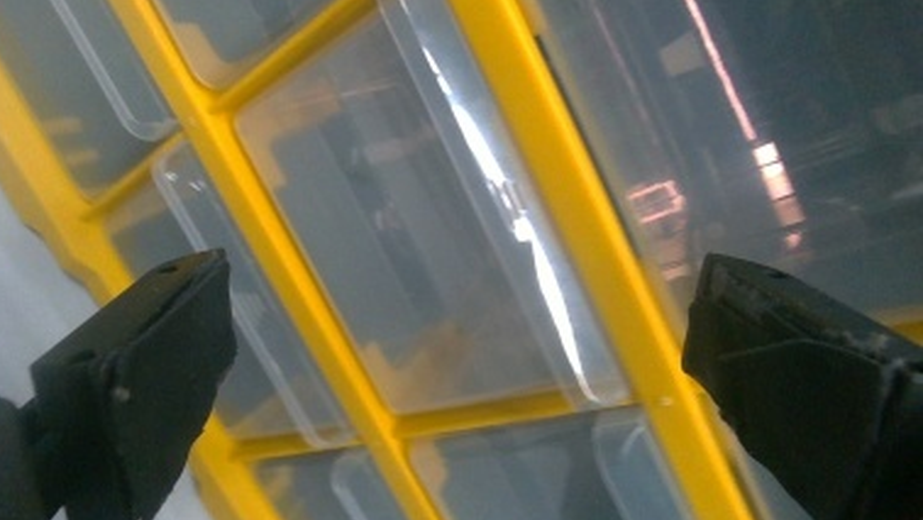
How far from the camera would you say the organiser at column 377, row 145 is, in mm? The camera is 144 mm from the organiser at column 377, row 145.
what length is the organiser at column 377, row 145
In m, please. Estimated 0.109 m.
